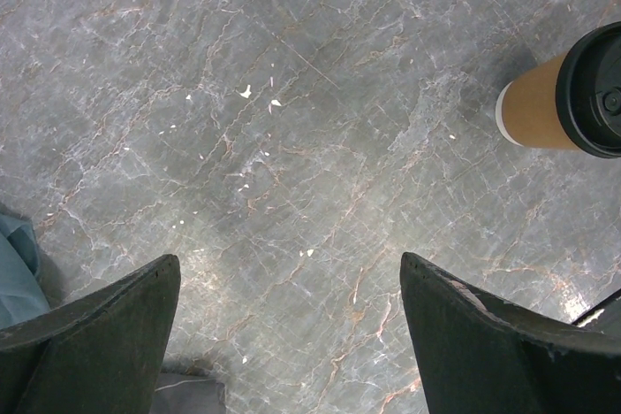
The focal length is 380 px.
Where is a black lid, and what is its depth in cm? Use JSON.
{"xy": [608, 93], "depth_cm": 24.2}
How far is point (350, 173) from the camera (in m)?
0.33
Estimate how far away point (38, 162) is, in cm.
29.5
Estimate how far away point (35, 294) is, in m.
0.27
